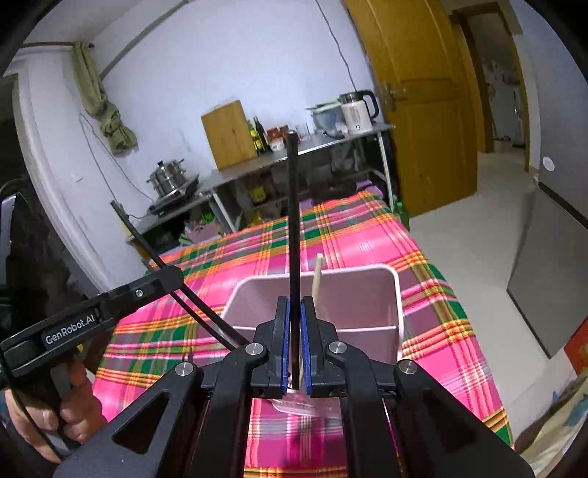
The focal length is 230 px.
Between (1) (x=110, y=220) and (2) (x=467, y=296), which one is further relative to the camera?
(1) (x=110, y=220)

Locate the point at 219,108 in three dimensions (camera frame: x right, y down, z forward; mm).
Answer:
(-498, -946, 1281)

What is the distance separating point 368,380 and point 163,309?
52.6 centimetres

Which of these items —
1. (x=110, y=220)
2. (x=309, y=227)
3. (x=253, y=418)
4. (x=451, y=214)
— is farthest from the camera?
(x=451, y=214)

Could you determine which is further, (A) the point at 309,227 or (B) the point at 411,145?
(B) the point at 411,145

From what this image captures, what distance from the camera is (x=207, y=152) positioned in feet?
4.836

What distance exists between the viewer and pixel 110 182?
1.142m

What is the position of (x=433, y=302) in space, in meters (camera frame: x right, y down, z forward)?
(0.186, 0.073, 0.251)

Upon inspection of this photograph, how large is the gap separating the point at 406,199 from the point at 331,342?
157.5 centimetres

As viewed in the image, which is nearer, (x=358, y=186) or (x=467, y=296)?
(x=467, y=296)

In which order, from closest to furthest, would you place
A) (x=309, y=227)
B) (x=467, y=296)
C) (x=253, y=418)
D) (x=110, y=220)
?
(x=253, y=418) → (x=309, y=227) → (x=467, y=296) → (x=110, y=220)

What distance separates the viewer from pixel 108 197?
1.114 metres

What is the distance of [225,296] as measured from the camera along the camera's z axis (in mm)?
414

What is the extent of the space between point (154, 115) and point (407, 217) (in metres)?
1.988

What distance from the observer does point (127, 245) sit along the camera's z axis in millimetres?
1246

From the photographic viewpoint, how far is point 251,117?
136.9 centimetres

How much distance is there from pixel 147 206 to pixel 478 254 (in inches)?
93.18

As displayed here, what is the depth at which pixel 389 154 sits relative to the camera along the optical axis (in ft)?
4.235

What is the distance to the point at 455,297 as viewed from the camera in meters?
0.259

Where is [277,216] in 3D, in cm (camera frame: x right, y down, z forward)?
(-10.9, -22.8, 168.8)

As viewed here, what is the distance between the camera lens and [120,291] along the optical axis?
10.2cm

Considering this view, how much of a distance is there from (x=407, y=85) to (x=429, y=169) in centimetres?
60.1

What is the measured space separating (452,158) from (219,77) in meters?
1.759
